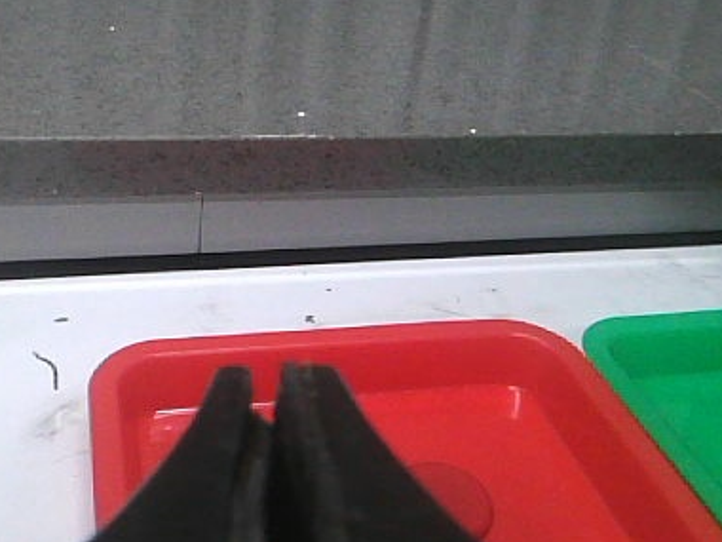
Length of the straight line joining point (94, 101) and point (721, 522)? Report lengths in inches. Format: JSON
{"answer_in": 16.4}
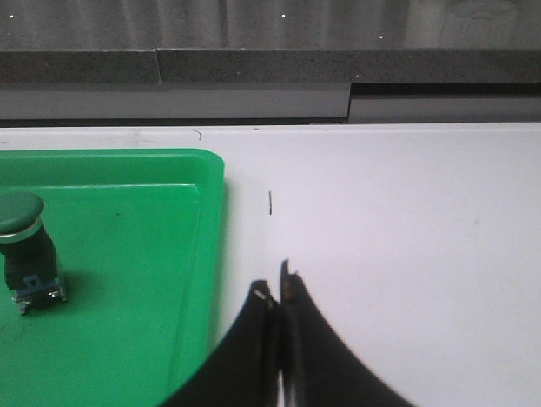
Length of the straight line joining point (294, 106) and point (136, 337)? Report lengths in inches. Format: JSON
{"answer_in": 13.7}
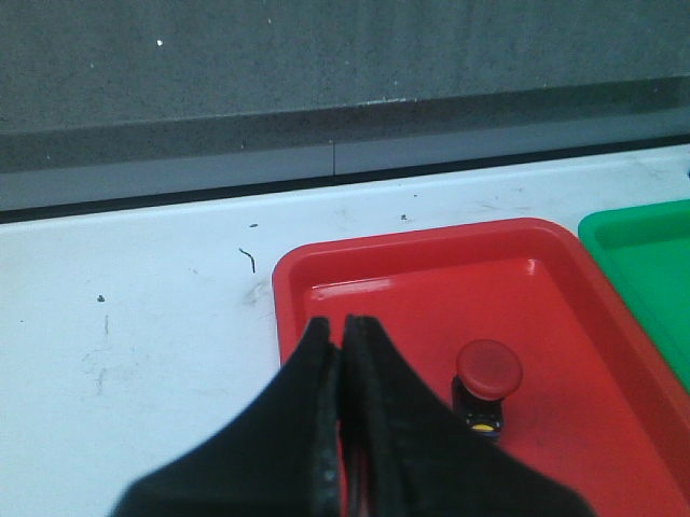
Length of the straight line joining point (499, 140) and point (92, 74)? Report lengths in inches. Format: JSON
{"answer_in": 16.3}
